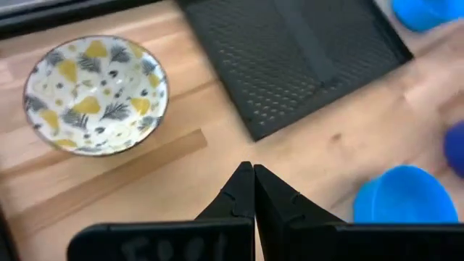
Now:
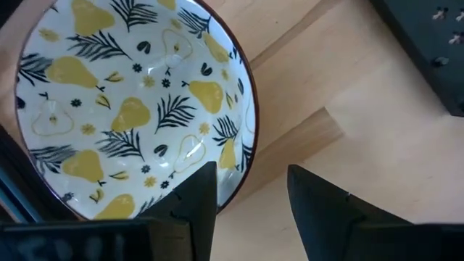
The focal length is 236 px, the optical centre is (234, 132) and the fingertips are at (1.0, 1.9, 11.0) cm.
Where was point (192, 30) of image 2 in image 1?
[144, 71]
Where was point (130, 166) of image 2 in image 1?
[76, 131]
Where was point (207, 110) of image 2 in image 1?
[138, 113]
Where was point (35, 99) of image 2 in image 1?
[43, 72]
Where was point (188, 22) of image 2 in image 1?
[144, 67]
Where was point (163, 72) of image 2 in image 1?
[118, 89]
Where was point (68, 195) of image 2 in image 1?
[39, 125]
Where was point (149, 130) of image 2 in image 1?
[96, 117]
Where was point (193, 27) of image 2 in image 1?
[146, 69]
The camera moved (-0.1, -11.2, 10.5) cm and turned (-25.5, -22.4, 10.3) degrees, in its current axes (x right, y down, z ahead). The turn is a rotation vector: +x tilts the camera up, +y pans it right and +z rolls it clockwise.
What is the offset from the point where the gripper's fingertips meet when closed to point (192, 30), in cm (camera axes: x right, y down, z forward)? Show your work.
Same point in image 1: (144, 71)
Lens distortion: small
With the camera's turn undone = (144, 71) rotated by (25.5, 22.4, -10.3) degrees = (211, -41)
Parallax in y = -41 - 30 = -71 px
Pixels from centre = -41 - 132 = -173 px
Depth = (focal length * move down - pixels from centre * move ahead) / parallax = (236 * (-11.2) - (-173) * 10.5) / (-71) = (-2643.2 - (-1816.5)) / (-71) = -826.7 / (-71) = 11.6 cm
Right of the camera = (x - centre x) * depth / focal length = (192 - 234) * 11.6 / 236 = -2.1 cm
Down from the camera = (y - centre y) * depth / focal length = (30 - 132) * 11.6 / 236 = -5.0 cm
Offset = (right, down, depth) - fingertips = (-2.1, -5.0, 11.6) - (1.0, 1.9, 11.0) = (-3.1, -6.9, 0.6) cm
Between the fingers? no
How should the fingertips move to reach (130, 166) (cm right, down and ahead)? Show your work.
Same point in image 1: (76, 131)
Lens distortion: small
With the camera's turn undone = (76, 131) rotated by (25.5, 22.4, -10.3) degrees = (173, 46)
Parallax in y = 46 - 166 = -120 px
Pixels from centre = 46 - 132 = -86 px
Depth = (focal length * move down - pixels from centre * move ahead) / parallax = (236 * (-11.2) - (-86) * 10.5) / (-120) = (-2643.2 - (-903)) / (-120) = -1740.2 / (-120) = 14.5 cm
Right of the camera = (x - centre x) * depth / focal length = (130 - 234) * 14.5 / 236 = -6.4 cm
Down from the camera = (y - centre y) * depth / focal length = (166 - 132) * 14.5 / 236 = 2.1 cm
Offset = (right, down, depth) - fingertips = (-6.4, 2.1, 14.5) - (1.0, 1.9, 11.0) = (-7.4, 0.2, 3.5) cm
Between the fingers? no
